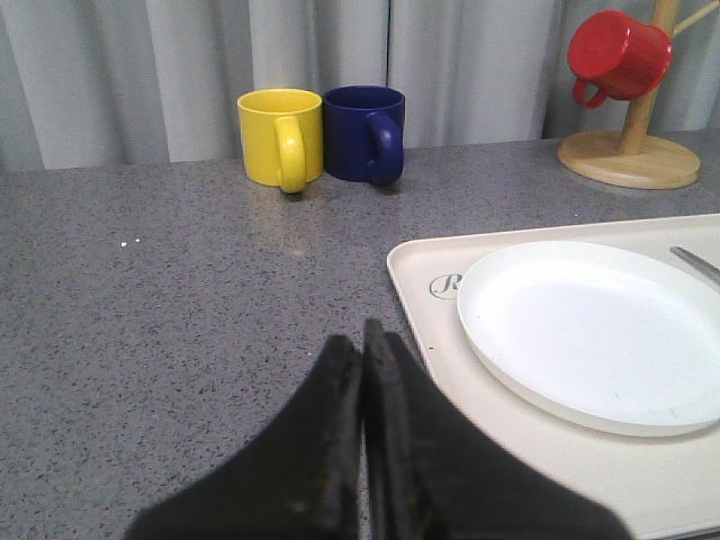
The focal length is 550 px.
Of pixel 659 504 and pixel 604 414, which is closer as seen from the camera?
pixel 659 504

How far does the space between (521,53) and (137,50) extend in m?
0.43

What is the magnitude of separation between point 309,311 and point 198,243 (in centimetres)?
14.3

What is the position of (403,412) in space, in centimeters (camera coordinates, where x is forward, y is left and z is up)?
(8.5, -0.6, -2.6)

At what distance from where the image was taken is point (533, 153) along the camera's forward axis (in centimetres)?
66.5

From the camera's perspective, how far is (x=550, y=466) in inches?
11.38

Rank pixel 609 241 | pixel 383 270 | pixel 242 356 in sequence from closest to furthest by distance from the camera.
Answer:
pixel 242 356 < pixel 383 270 < pixel 609 241

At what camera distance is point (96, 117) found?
615 mm

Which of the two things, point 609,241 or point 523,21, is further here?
point 523,21

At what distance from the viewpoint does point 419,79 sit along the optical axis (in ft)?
2.10

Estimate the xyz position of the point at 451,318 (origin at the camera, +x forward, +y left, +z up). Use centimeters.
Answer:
(39.2, -6.4, -5.3)

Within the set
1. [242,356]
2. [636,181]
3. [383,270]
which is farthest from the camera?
[636,181]

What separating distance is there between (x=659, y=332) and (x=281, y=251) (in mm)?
291

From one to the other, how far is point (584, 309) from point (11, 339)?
397 millimetres

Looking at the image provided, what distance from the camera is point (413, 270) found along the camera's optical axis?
0.44 metres

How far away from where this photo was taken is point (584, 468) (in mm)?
288

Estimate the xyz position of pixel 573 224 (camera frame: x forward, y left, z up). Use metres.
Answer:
(0.513, -0.196, 0.019)

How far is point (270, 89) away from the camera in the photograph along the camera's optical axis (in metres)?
0.62

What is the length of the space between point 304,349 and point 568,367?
0.556 ft

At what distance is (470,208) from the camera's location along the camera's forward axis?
542mm

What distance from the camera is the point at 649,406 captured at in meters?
0.32

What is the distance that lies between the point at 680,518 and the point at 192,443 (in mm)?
247
